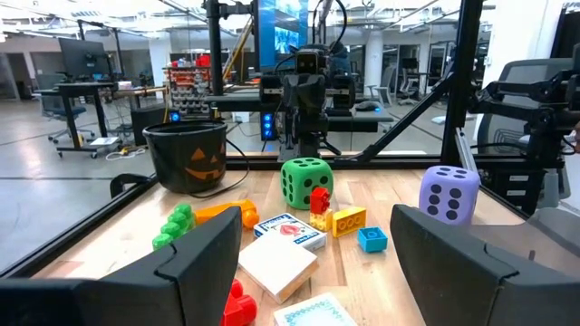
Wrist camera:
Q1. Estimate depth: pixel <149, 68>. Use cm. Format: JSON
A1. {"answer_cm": 494.7}

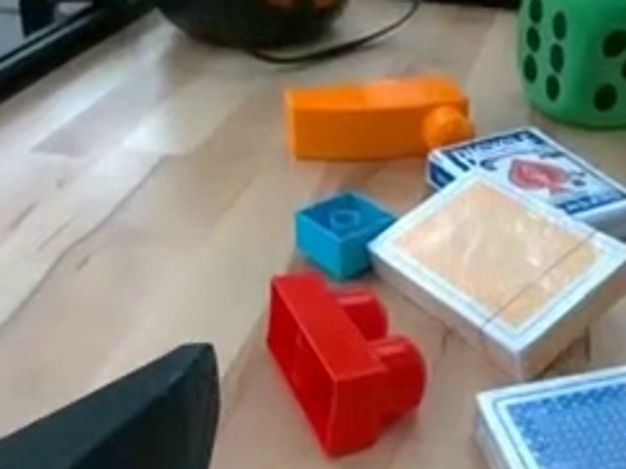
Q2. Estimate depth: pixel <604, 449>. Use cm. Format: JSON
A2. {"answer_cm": 25.3}

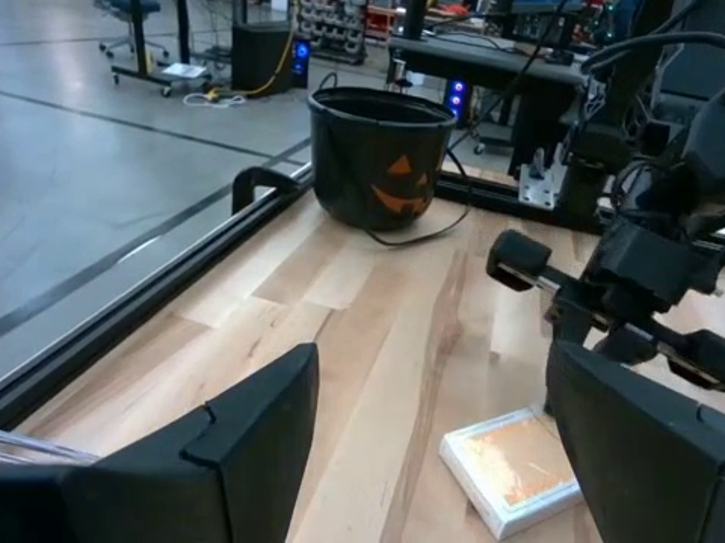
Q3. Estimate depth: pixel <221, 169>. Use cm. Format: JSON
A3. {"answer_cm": 283.6}

